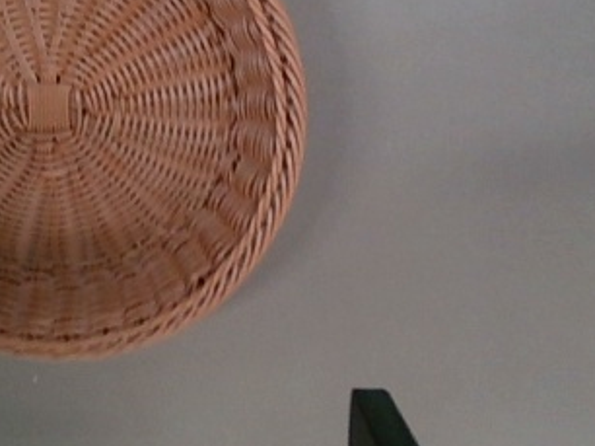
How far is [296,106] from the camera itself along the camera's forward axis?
1.340 feet

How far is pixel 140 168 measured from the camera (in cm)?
45.5

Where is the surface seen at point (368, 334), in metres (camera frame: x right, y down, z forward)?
(0.045, 0.072, 0.521)

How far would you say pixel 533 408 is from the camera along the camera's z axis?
550mm

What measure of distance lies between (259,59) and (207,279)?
13.0 centimetres

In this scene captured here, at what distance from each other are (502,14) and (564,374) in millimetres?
246

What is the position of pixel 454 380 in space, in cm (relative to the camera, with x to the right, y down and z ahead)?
(10.3, 10.5, 53.8)

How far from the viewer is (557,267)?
0.515 metres

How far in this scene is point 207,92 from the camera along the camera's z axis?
17.36 inches

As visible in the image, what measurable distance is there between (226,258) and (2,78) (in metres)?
0.171

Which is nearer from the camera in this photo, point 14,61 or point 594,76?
point 14,61

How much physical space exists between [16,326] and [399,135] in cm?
26.2

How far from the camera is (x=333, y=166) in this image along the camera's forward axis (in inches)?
18.78

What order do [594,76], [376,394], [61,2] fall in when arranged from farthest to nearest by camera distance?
[594,76], [61,2], [376,394]

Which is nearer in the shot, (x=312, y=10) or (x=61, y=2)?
(x=61, y=2)

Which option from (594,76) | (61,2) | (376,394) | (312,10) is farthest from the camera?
(594,76)

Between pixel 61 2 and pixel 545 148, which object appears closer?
pixel 61 2

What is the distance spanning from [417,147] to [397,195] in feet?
0.109

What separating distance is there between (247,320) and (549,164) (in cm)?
21.4

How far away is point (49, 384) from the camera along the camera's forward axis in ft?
1.686

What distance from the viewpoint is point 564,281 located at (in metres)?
0.519

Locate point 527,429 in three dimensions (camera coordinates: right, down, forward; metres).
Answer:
(0.155, 0.139, 0.556)

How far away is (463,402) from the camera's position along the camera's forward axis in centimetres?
54.4
